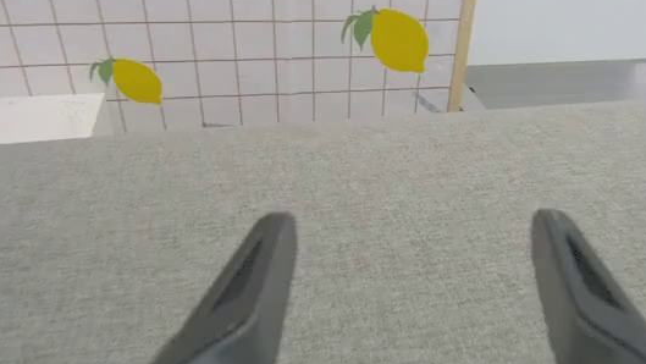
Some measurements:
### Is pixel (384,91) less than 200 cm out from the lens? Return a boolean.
True

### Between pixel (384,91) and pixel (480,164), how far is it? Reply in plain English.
The distance of pixel (480,164) from pixel (384,91) is about 554 mm.

